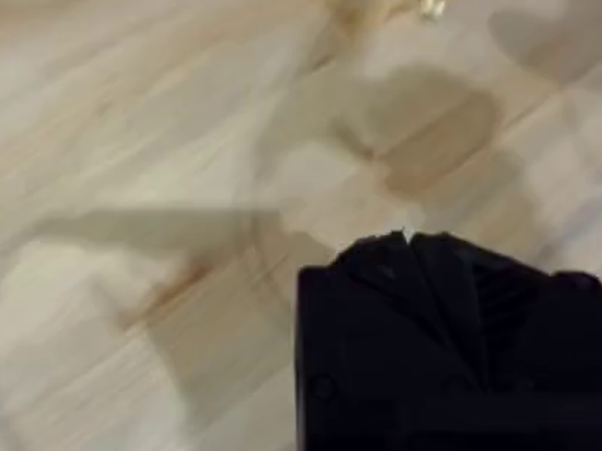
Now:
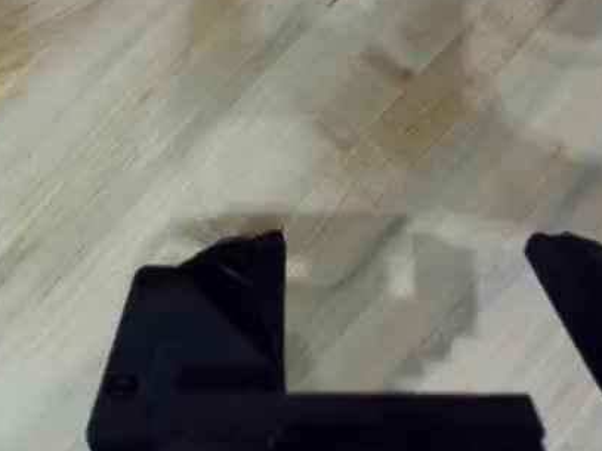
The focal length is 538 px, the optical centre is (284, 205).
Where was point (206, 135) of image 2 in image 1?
[160, 163]
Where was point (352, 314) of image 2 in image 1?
[266, 377]
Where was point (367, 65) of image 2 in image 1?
[334, 135]
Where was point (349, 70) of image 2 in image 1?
[315, 136]
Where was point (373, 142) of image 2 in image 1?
[322, 211]
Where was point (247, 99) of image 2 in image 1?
[210, 138]
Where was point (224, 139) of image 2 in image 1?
[177, 172]
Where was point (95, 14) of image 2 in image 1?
[71, 7]
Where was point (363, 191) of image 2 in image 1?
[303, 256]
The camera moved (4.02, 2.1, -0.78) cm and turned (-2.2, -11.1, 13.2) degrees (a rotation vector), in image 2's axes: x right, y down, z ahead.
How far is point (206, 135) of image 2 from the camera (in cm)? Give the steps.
In image 1: (160, 163)
Lens distortion: small
Without the rotation = (160, 163) rotated by (2.2, 11.1, -13.2) degrees = (257, 161)
Shift in x = 257 - 206 = 51 px
Pixels from centre = 257 - 284 = -27 px
Depth = (focal length * move right - pixels from centre * move ahead) / shift = (538 * 4.02 - (-27) * (-0.78)) / 51 = (2162.76 - 21.06) / 51 = 2141.7 / 51 = 42.0 cm
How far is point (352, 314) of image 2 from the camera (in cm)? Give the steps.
In image 1: (266, 377)
Lens distortion: small
Without the rotation = (266, 377) rotated by (2.2, 11.1, -13.2) degrees = (408, 345)
Shift in x = 408 - 352 = 56 px
Pixels from centre = 408 - 284 = 124 px
Depth = (focal length * move right - pixels from centre * move ahead) / shift = (538 * 4.02 - 124 * (-0.78)) / 56 = (2162.76 - (-96.72)) / 56 = 2259.48 / 56 = 40.3 cm
